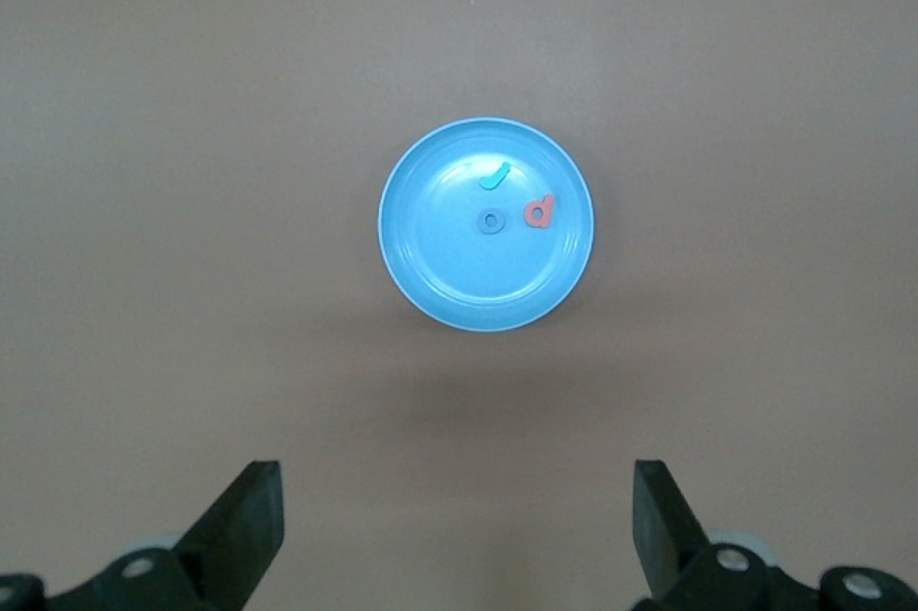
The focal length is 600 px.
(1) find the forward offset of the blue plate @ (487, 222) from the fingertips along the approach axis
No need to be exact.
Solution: The blue plate @ (487, 222) is 406 mm ahead.
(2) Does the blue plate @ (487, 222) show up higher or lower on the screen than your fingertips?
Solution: The blue plate @ (487, 222) is higher in the picture.
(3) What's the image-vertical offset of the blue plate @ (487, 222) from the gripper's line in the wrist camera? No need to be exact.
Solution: A correction of 51 mm up.
